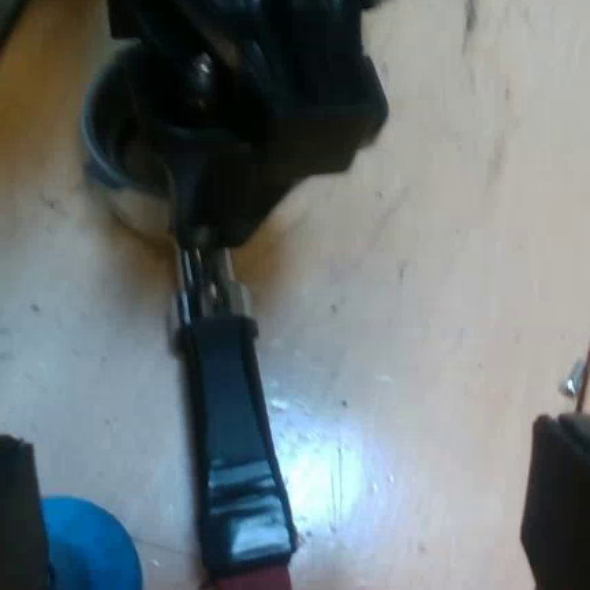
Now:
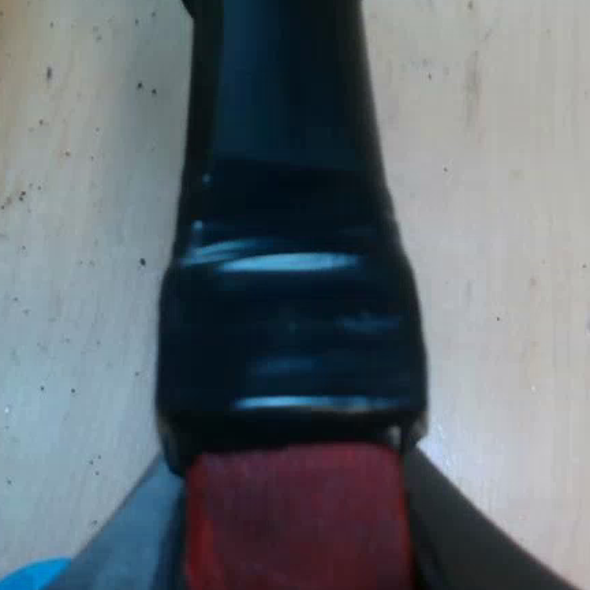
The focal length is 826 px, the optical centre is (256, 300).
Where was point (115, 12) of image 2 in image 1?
hidden
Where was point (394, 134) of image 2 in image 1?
[419, 192]
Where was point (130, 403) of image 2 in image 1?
[150, 379]
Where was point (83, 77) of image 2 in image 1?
hidden
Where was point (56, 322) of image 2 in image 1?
[99, 298]
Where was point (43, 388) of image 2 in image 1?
[77, 352]
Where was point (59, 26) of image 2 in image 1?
hidden
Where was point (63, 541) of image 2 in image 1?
[71, 485]
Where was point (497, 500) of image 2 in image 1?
[451, 522]
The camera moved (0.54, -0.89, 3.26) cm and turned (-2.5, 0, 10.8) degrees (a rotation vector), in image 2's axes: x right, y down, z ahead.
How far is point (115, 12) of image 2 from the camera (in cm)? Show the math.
Match in image 1: hidden, so can't triangulate
Depth by eye ≈ 26.2 cm
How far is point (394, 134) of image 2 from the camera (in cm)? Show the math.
Match in image 1: (419, 192)
Lens distortion: small
Without the rotation = (419, 192) rotated by (2.5, 0, -10.8) degrees = (394, 126)
Parallax in y = 126 − 134 = -8 px, too small to triangulate
Depth by eye ≈ 25.0 cm
